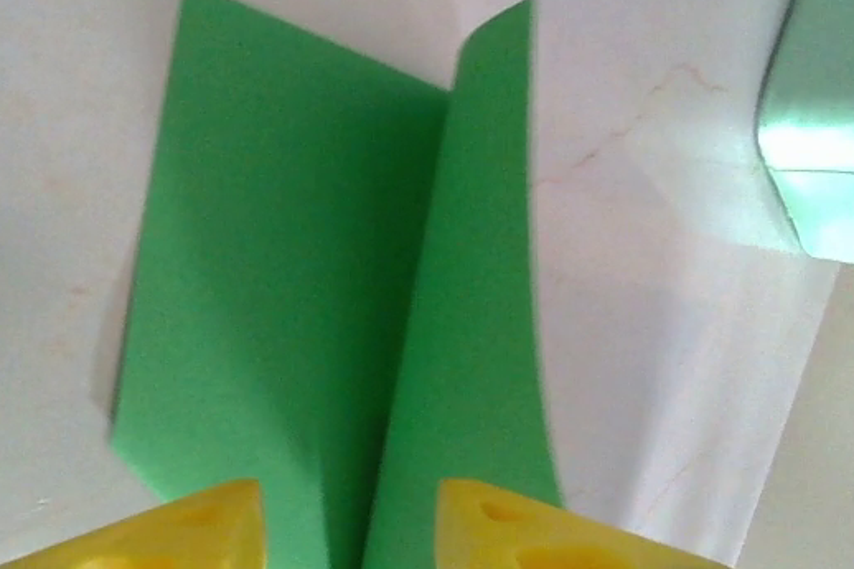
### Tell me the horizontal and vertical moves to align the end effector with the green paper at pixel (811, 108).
256 millimetres right and 0 millimetres up.

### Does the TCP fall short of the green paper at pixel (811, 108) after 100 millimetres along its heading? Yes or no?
yes

